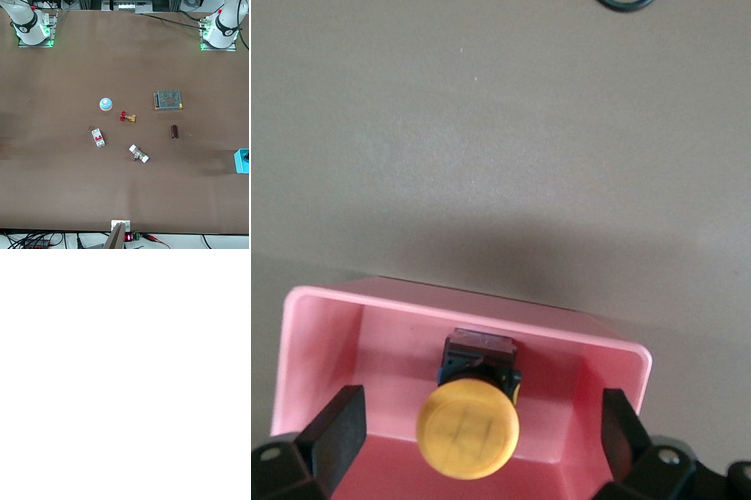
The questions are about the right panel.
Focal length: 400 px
pixel (324, 398) range from camera = 194 millimeters
the yellow button at pixel (468, 427) distance from viewpoint = 147 millimeters
distance from camera to the pink tray at pixel (376, 303) = 155 millimeters
pixel (300, 328)-to-pixel (695, 166) depth gap = 57 millimeters
camera proximity pixel (476, 421) vs pixel (373, 307) = pixel (476, 421)
pixel (651, 417) z distance from camera = 233 millimeters
distance from the pink tray at pixel (376, 303) to the yellow button at pixel (468, 427) = 57 millimeters
